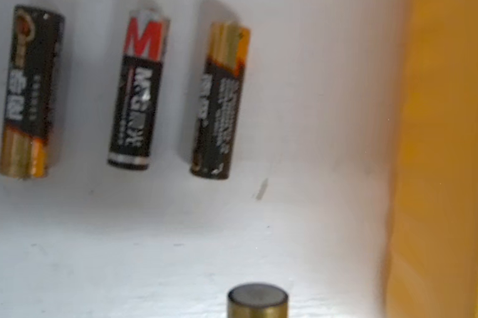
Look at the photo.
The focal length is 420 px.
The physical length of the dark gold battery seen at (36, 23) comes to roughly 4.8 cm.
